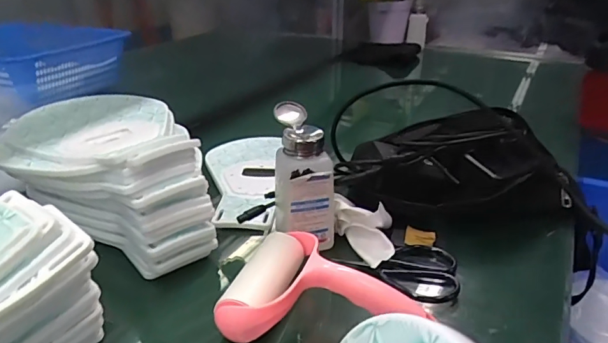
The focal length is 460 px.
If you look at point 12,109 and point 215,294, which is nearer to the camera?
point 215,294

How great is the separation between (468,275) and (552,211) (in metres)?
0.164

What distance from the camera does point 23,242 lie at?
11.48 inches

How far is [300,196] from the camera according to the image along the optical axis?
44.4cm

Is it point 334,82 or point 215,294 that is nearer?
point 215,294

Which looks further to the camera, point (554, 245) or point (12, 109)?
point (12, 109)

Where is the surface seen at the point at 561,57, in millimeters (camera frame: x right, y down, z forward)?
(1310, -583, 2344)

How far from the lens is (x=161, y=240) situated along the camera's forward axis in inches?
16.82

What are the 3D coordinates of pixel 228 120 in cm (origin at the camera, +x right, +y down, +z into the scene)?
(-27.5, -18.5, 167.2)

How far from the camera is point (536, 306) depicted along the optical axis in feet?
1.332

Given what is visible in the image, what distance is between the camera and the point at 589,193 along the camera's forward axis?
2.257 ft

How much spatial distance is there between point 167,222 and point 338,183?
7.11 inches

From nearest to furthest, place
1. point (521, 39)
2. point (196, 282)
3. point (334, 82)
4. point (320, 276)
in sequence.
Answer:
point (320, 276)
point (196, 282)
point (334, 82)
point (521, 39)

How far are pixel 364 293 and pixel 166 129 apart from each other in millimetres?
301

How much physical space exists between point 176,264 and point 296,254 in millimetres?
117

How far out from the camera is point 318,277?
0.369m

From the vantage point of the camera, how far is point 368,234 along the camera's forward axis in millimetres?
478

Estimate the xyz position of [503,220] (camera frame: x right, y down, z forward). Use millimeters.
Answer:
(230, 57, 529)

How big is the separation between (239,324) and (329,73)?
0.952m

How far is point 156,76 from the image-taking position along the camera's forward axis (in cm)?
161.8

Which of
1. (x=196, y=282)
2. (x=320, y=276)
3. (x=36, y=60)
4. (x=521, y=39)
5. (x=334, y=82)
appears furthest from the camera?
(x=521, y=39)

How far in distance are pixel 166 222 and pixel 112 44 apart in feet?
2.214

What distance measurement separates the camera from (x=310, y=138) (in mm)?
432
